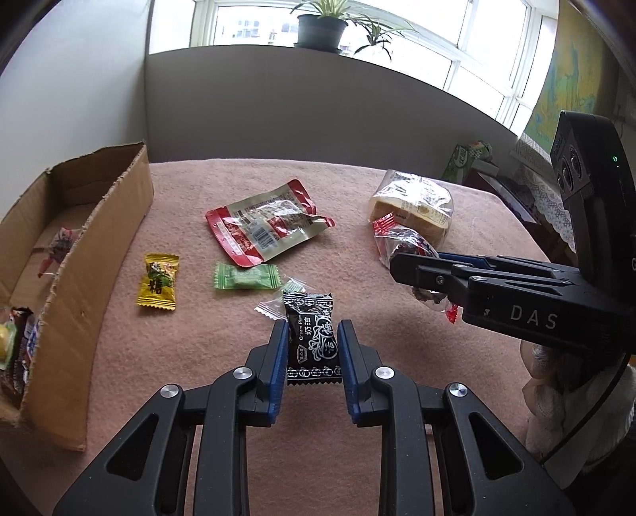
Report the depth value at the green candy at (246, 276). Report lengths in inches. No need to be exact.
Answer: Around 7 in.
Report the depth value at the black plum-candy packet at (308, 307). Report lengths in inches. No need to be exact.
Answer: Around 5 in.
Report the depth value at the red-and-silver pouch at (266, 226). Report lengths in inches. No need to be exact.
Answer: Around 8 in.
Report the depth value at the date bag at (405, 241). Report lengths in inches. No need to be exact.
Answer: Around 5 in.
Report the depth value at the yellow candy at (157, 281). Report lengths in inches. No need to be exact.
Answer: Around 6 in.
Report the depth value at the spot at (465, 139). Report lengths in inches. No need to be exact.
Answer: Around 30 in.
